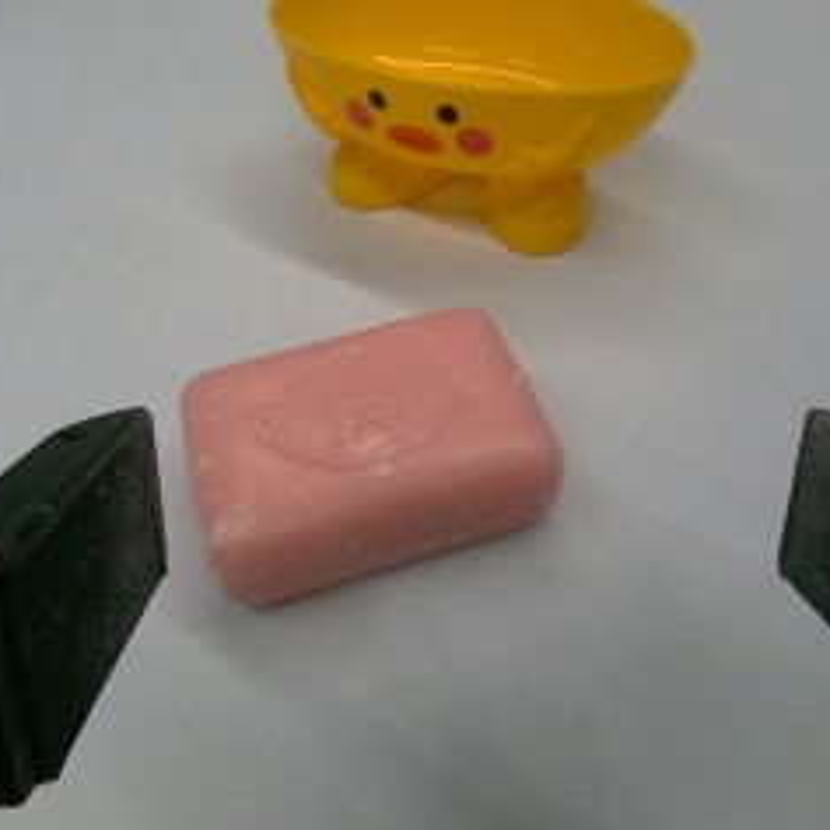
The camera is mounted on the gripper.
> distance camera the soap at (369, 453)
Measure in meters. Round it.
0.16
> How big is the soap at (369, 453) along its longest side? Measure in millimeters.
74
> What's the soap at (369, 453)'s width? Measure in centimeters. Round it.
5
